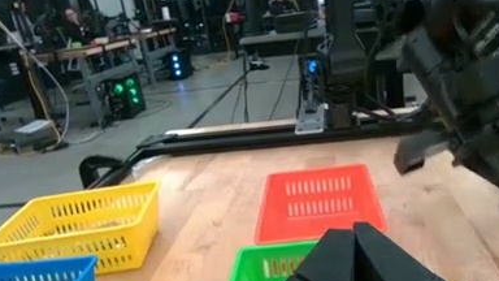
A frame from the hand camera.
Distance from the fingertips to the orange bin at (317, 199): 38 cm.
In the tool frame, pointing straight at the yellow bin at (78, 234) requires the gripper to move down.
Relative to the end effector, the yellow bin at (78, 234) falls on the left.
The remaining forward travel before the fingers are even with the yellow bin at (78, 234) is 25 cm.
